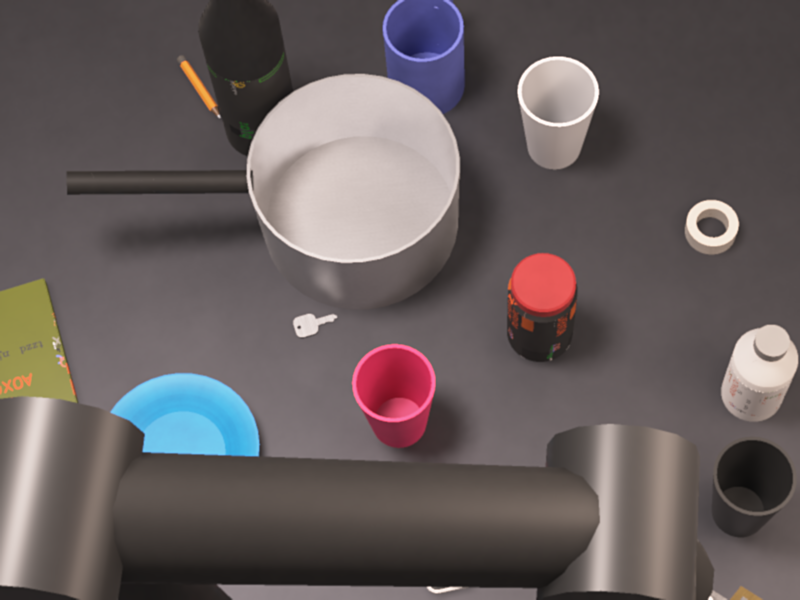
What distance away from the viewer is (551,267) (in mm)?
1574

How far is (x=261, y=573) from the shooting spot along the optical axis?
974 mm

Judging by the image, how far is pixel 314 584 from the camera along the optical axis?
39.33 inches

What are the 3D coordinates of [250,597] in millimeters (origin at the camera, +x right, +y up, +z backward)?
(-136, -271, -1588)

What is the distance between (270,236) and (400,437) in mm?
224

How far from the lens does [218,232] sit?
1.740 meters

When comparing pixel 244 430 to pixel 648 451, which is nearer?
pixel 648 451

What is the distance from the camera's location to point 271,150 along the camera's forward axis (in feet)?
5.578

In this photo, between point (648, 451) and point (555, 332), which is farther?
point (555, 332)

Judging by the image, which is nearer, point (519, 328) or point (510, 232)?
point (519, 328)

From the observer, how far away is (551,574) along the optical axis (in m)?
1.031

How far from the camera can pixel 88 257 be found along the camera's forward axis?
5.691 ft

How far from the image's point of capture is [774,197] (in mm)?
1728

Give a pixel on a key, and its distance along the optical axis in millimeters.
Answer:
[310,324], 1691 millimeters

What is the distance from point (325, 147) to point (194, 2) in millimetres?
231

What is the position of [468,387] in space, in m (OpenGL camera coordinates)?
(0.065, -0.083, -1.661)

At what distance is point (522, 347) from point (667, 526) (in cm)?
61.6

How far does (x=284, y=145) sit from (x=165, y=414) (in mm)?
290
